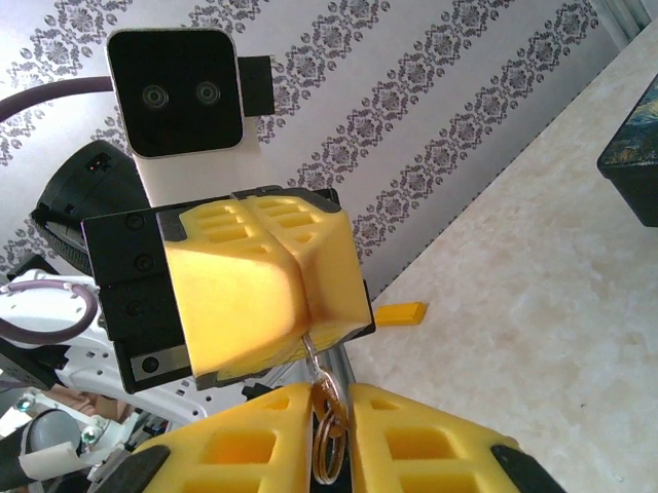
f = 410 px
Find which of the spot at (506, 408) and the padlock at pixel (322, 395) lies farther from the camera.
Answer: Of the two, the spot at (506, 408) and the padlock at pixel (322, 395), the farther is the spot at (506, 408).
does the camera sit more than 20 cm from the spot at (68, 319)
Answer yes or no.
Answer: yes
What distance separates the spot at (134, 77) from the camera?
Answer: The estimated depth of the spot at (134, 77) from the camera is 13.4 cm.
